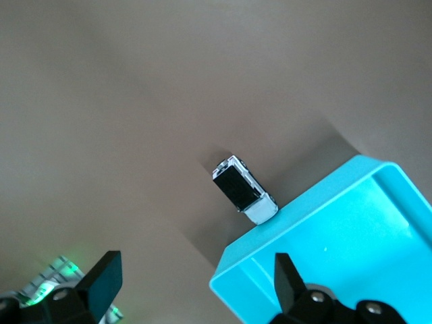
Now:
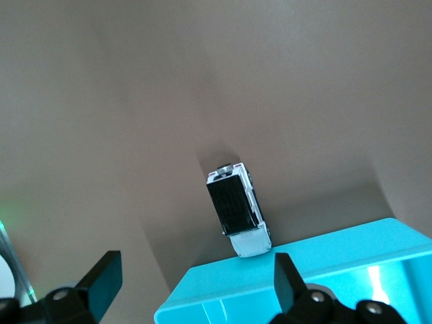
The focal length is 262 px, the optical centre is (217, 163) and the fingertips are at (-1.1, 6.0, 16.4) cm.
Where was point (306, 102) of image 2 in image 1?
[264, 94]
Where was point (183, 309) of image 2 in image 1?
[228, 273]
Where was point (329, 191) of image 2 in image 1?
[304, 152]
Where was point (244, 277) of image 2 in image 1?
[265, 236]
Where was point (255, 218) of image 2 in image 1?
[256, 191]
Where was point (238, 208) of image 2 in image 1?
[241, 188]
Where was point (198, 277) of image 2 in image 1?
[232, 250]
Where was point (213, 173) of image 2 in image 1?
[215, 170]
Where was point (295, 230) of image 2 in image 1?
[291, 190]
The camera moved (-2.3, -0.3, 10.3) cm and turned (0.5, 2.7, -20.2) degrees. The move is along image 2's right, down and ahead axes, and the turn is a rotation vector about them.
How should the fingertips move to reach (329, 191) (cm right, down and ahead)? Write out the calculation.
Same point in image 1: (304, 152)
Lens distortion: small
Corrected for the turn = (304, 152) rotated by (-0.5, -2.7, 20.2) degrees = (289, 183)
Disparity in x = 289 - 329 = -40 px
Pixels from centre = 289 - 217 = 72 px
Depth = (focal length * move right - pixels from centre * move ahead) / disparity = (262 * (-2.3) - 72 * 10.3) / (-40) = (-602.6 - 741.6) / (-40) = -1344.2 / (-40) = 33.6 cm
Right of the camera = (x - centre x) * depth / focal length = (329 - 217) * 33.6 / 262 = 14.4 cm
Down from the camera = (y - centre y) * depth / focal length = (191 - 163) * 33.6 / 262 = 3.6 cm
Offset = (right, down, depth) - fingertips = (14.4, 3.6, 33.6) - (-1.1, 6.0, 16.4) = (15.5, -2.4, 17.2) cm
Would the fingertips close on that exact spot? no
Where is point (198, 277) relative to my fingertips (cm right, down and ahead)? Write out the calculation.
Same point in image 1: (232, 250)
Lens distortion: small
Corrected for the turn = (232, 250) rotated by (-0.5, -2.7, 20.2) degrees = (188, 250)
Disparity in y = 250 - 277 = -27 px
Pixels from centre = 250 - 163 = 87 px
Depth = (focal length * move down - pixels from centre * move ahead) / disparity = (262 * (-0.3) - 87 * 10.3) / (-27) = (-78.6 - 896.1) / (-27) = -974.7 / (-27) = 36.1 cm
Right of the camera = (x - centre x) * depth / focal length = (198 - 217) * 36.1 / 262 = -2.6 cm
Down from the camera = (y - centre y) * depth / focal length = (277 - 163) * 36.1 / 262 = 15.7 cm
Offset = (right, down, depth) - fingertips = (-2.6, 15.7, 36.1) - (-1.1, 6.0, 16.4) = (-1.5, 9.7, 19.7) cm
Would the fingertips close on that exact spot? no
